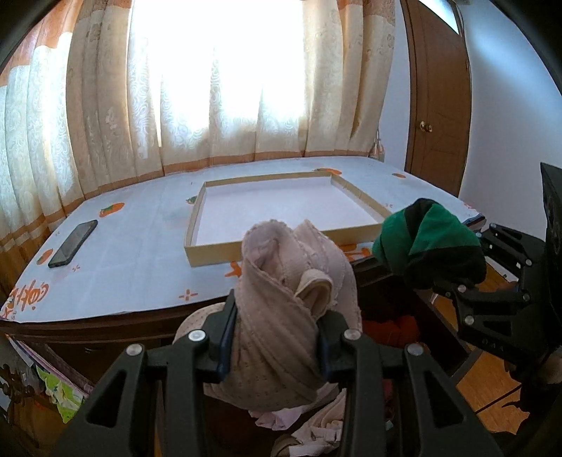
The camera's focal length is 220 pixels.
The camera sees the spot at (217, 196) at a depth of 44 cm.
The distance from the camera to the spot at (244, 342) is 8 cm.
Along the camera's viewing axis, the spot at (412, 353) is 6 cm out.
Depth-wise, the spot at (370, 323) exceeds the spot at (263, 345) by 22 cm.
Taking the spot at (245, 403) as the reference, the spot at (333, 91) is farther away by 52 cm.
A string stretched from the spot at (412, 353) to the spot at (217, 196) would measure 44 cm.
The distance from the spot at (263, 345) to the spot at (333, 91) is 79 cm.
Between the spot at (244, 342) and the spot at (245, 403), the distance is 3 cm.
